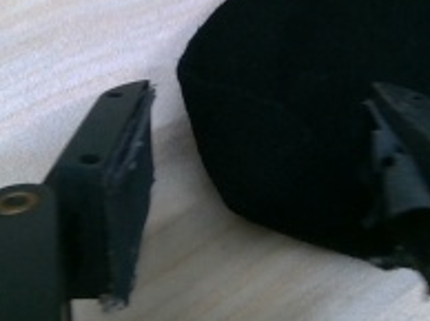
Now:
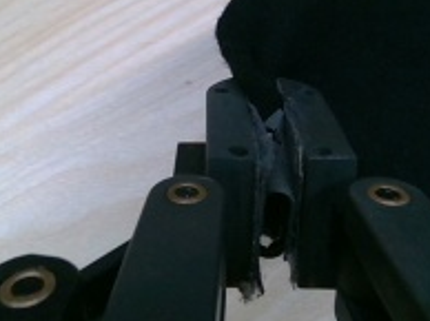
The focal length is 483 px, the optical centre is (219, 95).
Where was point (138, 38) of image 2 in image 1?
out of view
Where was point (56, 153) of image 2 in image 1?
[106, 45]
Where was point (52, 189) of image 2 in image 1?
[98, 92]
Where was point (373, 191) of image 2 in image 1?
on the gripper
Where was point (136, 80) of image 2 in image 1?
out of view
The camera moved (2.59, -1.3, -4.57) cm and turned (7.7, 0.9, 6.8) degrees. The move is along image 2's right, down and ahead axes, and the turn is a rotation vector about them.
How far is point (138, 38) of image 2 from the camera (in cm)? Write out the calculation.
Same point in image 1: out of view, so can't triangulate
Depth ≈ 19.0 cm
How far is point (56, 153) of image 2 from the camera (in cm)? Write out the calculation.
Same point in image 1: (106, 45)
Lens distortion: small
Without the rotation = (106, 45) rotated by (-7.7, -0.9, -6.8) degrees = (97, 124)
Shift in x = 97 - 56 = 41 px
Pixels from centre = 97 - 219 = -122 px
Depth = (focal length · move right - pixels from centre · move ahead) / shift = (483 · 2.59 - (-122) · (-4.57)) / 41 = (1250.97 - 557.54) / 41 = 693.43 / 41 = 16.9 cm
